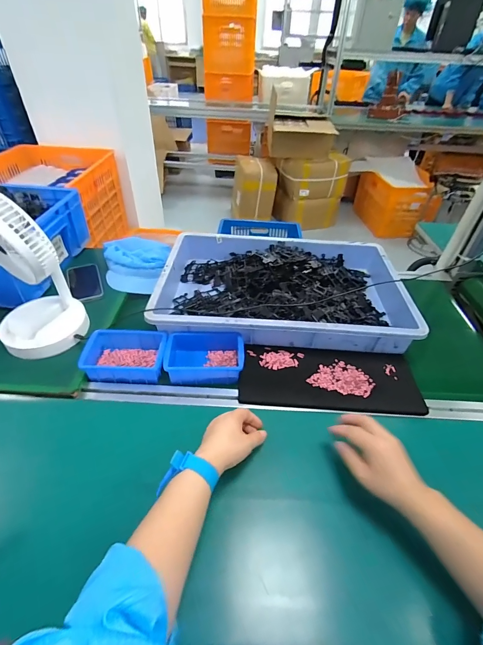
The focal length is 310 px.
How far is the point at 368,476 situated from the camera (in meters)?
0.421

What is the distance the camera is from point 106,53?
4.683 feet

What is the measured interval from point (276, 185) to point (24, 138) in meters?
1.663

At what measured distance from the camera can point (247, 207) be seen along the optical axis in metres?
2.451

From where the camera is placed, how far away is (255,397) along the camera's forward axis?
1.922 ft

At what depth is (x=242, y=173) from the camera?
2.382 metres

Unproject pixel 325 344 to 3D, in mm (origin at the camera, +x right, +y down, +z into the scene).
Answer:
(173, 46, 650)

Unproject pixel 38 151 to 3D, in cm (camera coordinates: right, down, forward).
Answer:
(-93.1, -78.3, 144.4)

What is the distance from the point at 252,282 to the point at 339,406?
0.359 metres

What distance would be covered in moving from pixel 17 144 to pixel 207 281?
4.233 feet

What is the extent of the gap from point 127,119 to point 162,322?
1.545 m

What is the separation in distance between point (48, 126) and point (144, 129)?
50.5 cm

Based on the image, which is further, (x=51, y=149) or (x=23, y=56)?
(x=51, y=149)

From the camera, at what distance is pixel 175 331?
2.093 ft

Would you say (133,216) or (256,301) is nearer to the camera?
(256,301)

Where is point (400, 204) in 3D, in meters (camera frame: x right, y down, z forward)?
(1.220, -0.902, 2.416)

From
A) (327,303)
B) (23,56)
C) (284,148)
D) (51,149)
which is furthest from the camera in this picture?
(284,148)

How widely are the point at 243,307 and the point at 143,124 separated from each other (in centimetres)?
156.3

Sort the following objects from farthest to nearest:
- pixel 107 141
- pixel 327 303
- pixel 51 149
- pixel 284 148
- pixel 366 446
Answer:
pixel 284 148
pixel 107 141
pixel 51 149
pixel 327 303
pixel 366 446

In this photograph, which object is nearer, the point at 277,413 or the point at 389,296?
the point at 277,413

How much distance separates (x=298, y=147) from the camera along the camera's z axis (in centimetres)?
222.0

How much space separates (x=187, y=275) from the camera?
855 millimetres

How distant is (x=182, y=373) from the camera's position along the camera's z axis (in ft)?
1.938
